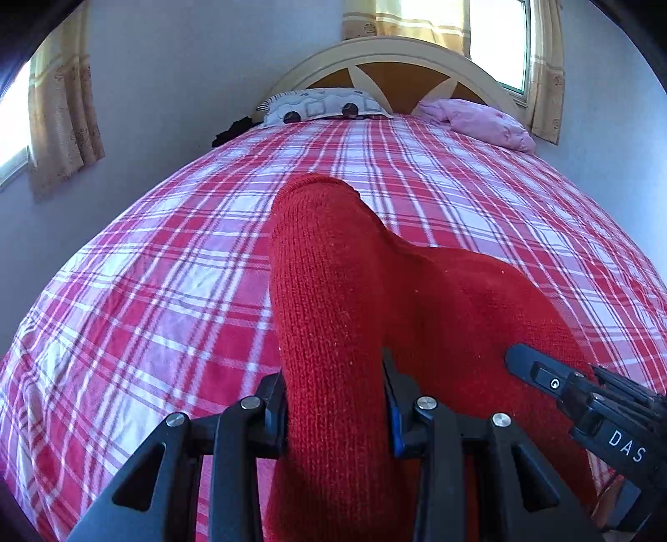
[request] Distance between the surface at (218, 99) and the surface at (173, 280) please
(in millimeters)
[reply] 1774
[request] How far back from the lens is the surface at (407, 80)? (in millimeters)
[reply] 1121
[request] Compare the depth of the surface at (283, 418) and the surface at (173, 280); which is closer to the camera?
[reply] surface at (283, 418)
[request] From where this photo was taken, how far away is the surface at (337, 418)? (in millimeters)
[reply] 78
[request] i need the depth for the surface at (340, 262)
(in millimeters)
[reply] 123
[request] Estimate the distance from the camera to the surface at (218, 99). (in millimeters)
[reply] 1278
